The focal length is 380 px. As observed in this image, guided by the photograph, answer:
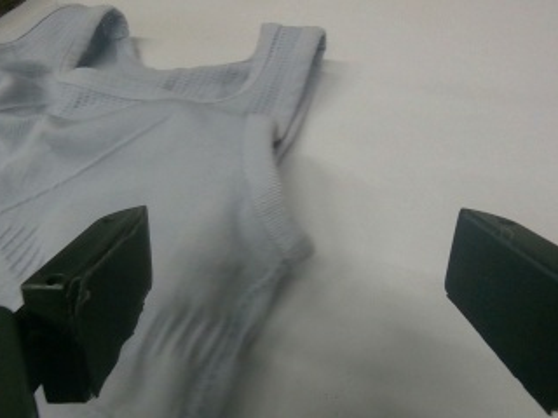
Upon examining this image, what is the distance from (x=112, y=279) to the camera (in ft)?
0.240

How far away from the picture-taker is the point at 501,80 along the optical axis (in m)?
0.250

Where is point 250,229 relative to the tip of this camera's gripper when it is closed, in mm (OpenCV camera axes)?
(-16, 3, 57)

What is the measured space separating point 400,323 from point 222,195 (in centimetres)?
10.0

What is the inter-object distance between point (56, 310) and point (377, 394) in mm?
124

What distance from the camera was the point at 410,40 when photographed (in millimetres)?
288

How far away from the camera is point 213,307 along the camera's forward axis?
15.3cm

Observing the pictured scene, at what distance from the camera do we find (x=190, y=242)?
16.5 cm

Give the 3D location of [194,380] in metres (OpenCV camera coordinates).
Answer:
(-0.030, 0.061, 0.133)

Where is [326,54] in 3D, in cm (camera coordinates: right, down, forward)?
(3.6, -11.7, 28.8)

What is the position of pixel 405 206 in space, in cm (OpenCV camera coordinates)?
(6.4, -0.1, 19.6)

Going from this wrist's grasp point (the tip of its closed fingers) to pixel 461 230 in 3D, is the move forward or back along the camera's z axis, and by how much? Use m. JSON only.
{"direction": "back", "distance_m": 0.019}

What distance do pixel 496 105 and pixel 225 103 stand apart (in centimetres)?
17.0

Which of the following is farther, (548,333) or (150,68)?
(150,68)

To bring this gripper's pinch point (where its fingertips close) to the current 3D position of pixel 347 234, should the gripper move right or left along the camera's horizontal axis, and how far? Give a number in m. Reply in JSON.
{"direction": "right", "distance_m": 0.030}

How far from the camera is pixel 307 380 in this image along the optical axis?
149 mm

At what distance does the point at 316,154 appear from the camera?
0.225m

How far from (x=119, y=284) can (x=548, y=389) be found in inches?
3.28

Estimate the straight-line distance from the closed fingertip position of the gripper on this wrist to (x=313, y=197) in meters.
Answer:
0.094

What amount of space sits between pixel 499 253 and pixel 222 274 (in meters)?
0.108

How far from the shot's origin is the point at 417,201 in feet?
0.647

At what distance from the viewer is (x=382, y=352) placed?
0.153 metres

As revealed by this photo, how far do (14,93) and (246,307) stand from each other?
22.7 cm

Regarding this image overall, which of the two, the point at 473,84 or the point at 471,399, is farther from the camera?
the point at 473,84

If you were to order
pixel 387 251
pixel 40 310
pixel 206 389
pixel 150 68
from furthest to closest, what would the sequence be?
pixel 150 68 > pixel 387 251 > pixel 206 389 > pixel 40 310

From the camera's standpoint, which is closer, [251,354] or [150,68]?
[251,354]

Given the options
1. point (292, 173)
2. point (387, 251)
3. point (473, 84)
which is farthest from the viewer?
point (473, 84)
